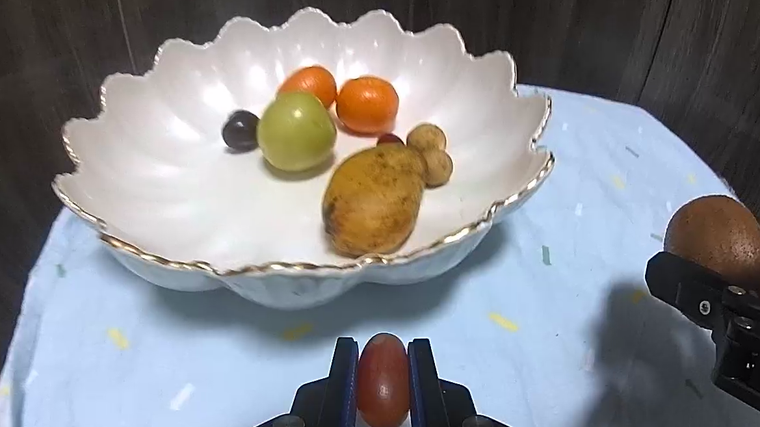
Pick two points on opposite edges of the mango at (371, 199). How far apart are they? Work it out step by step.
Actual span ≈ 4.5 cm
Edge pixels: (326, 188), (419, 211)
Apparent span = √((419 - 326)² + (211 - 188)²) = 96 px
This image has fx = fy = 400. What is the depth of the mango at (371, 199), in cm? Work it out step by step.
Depth = focal length × actual span / apparent span = 400 × 4.5 / 96 = 18.8 cm
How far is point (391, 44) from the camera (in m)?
0.29
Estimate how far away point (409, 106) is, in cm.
29.2
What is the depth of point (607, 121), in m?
0.34
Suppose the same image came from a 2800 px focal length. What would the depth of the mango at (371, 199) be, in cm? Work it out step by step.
Depth = focal length × actual span / apparent span = 2800 × 4.5 / 96 = 131.2 cm
